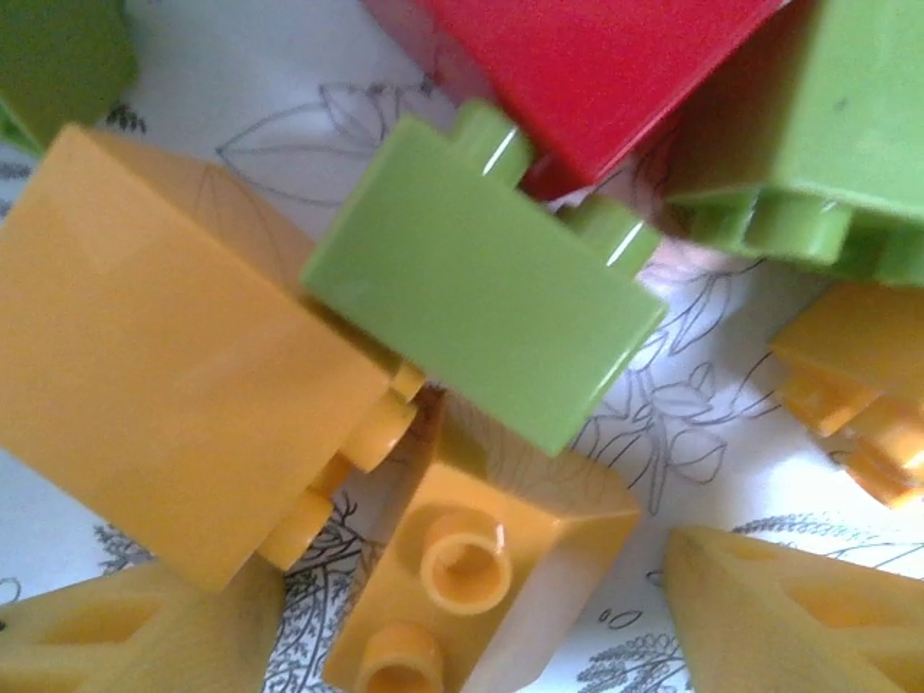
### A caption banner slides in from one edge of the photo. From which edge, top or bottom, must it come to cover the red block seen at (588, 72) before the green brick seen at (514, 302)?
top

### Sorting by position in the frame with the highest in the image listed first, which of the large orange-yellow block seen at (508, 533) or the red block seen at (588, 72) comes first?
the red block

